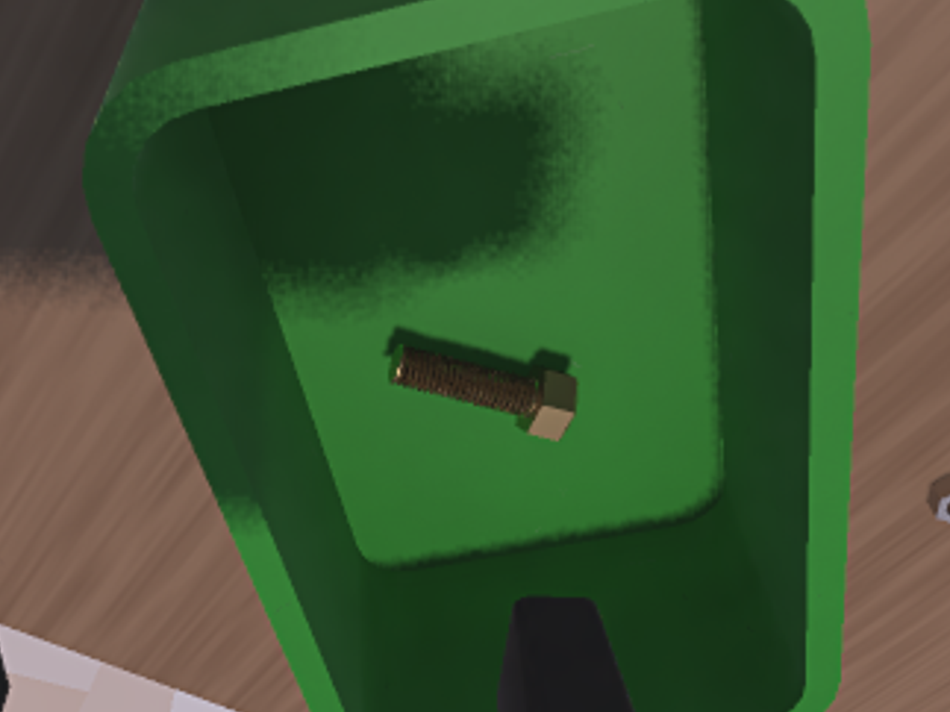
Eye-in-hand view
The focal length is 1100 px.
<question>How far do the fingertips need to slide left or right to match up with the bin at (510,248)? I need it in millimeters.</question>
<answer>right: 40 millimeters</answer>
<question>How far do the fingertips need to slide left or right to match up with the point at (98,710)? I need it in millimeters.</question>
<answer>left: 54 millimeters</answer>
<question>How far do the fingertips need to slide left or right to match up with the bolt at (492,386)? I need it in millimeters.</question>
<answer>right: 38 millimeters</answer>
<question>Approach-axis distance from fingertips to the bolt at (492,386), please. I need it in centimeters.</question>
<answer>about 7.7 centimeters</answer>
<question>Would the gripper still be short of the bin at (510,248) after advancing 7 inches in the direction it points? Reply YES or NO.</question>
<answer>NO</answer>
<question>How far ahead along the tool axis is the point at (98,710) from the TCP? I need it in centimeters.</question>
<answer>about 8.7 centimeters</answer>
